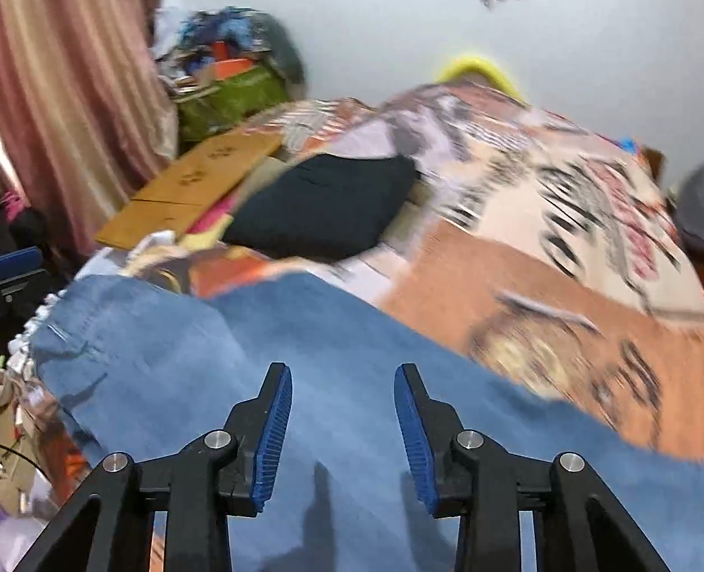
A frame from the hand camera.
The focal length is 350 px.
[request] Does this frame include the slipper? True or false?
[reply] False.
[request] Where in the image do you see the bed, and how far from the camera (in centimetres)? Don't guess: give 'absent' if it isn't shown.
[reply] 631,312, 29.5 centimeters
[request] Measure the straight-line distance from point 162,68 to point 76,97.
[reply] 53.3 centimeters.
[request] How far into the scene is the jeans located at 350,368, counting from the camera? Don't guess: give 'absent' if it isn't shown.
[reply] 23.1 centimeters.
